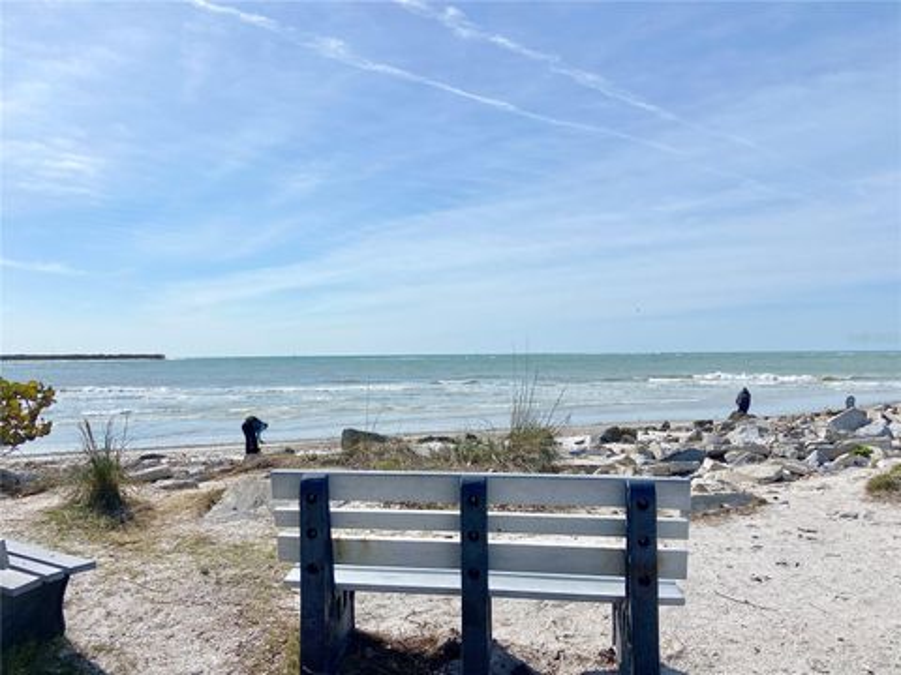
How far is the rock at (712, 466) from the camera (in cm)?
897.7
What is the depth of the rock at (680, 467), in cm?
899.2
